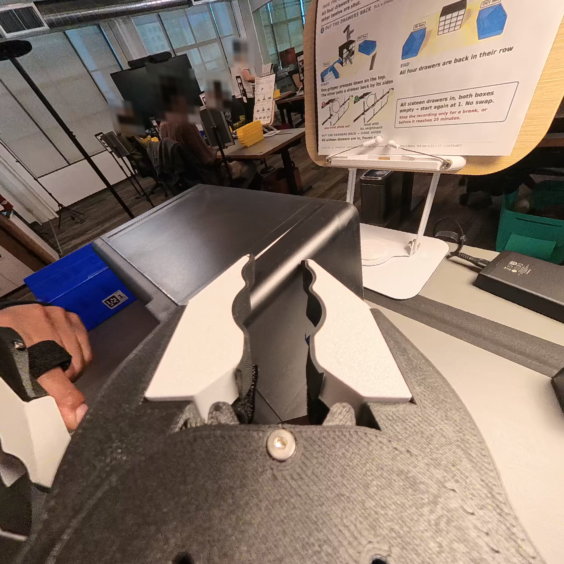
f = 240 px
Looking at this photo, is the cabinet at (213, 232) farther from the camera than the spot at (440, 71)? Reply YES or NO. NO
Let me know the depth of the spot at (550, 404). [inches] 9.2 inches
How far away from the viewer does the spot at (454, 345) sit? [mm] 297 millimetres
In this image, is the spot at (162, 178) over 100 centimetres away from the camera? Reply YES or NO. YES
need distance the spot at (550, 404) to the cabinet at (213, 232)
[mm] 366 millimetres
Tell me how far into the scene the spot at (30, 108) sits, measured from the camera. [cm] 486.0 centimetres
